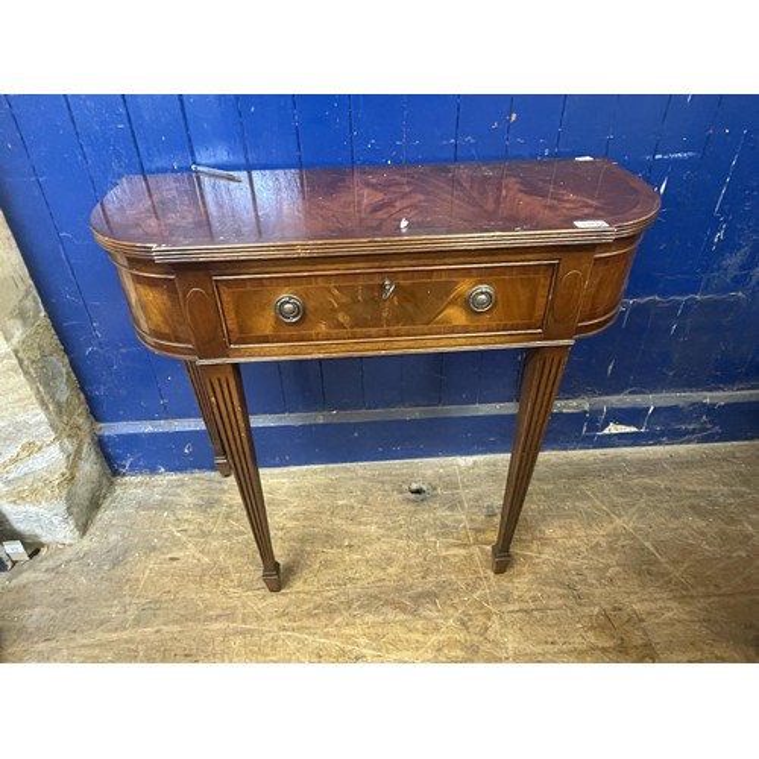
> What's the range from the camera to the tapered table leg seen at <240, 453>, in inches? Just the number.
54.2
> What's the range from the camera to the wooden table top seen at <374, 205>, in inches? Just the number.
49.2
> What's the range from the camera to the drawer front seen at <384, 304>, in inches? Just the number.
47.1
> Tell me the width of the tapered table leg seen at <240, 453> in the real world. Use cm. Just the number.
4.5
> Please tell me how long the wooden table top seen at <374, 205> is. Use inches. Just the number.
35.8
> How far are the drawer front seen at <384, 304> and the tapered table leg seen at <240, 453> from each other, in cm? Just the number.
40.0
